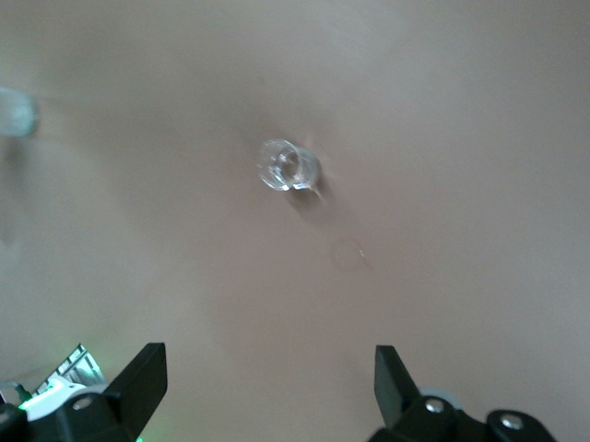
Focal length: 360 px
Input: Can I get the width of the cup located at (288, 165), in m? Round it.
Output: 0.05
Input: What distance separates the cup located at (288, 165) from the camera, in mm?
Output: 410
